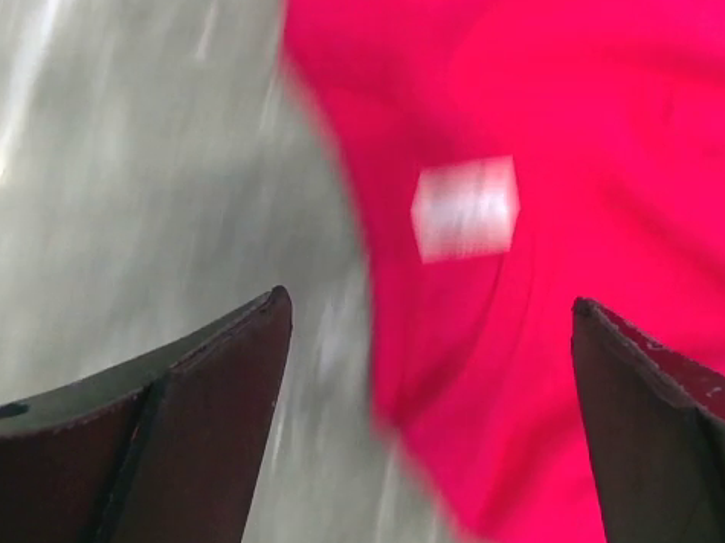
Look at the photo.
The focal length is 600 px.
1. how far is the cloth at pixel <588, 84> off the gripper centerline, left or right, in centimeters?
7.2 to the right
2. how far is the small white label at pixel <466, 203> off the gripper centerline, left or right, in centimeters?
1.1 to the right
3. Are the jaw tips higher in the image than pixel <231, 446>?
yes
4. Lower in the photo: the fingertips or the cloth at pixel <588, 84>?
the fingertips
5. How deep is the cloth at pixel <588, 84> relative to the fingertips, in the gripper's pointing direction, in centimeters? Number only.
17.0
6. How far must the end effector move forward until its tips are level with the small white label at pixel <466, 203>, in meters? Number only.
0.104
